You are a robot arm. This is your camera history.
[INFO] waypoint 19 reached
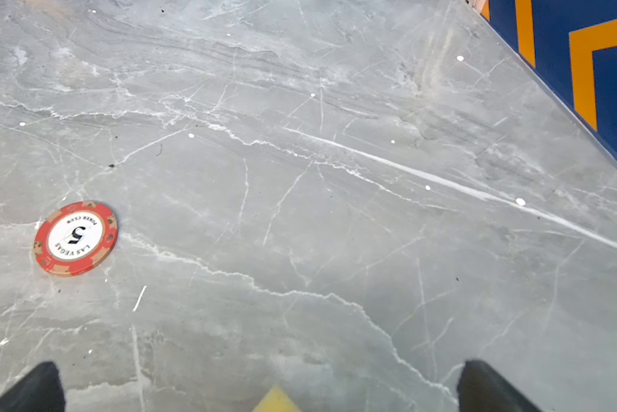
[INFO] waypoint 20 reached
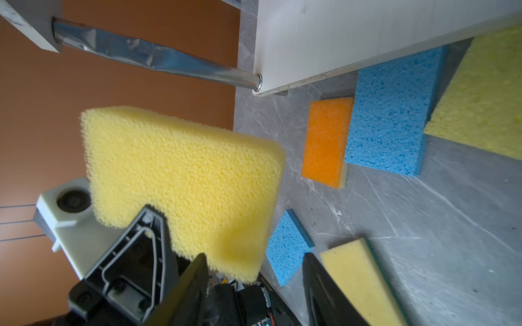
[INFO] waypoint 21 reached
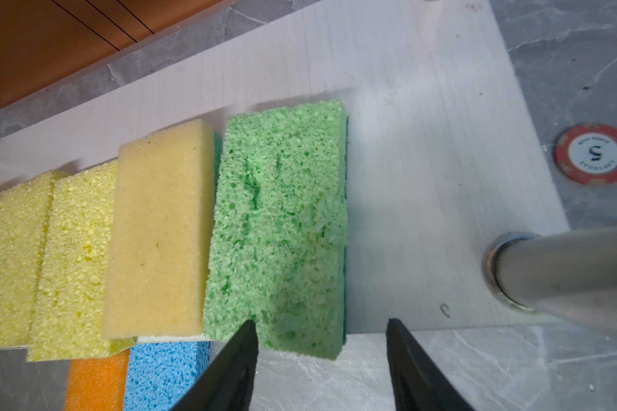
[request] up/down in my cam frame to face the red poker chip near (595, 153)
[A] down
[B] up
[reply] B
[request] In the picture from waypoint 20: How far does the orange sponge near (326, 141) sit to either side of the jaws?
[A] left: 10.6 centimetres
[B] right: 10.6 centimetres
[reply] B
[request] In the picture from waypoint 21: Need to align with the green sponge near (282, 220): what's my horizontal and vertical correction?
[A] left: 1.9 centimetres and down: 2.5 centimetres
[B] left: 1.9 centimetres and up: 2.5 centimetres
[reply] B
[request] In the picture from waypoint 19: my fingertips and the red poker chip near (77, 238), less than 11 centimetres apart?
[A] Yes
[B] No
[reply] B
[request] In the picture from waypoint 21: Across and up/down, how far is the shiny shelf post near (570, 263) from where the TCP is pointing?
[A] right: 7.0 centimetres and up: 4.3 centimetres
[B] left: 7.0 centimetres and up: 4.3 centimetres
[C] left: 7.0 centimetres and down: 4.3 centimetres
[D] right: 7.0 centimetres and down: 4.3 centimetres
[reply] A
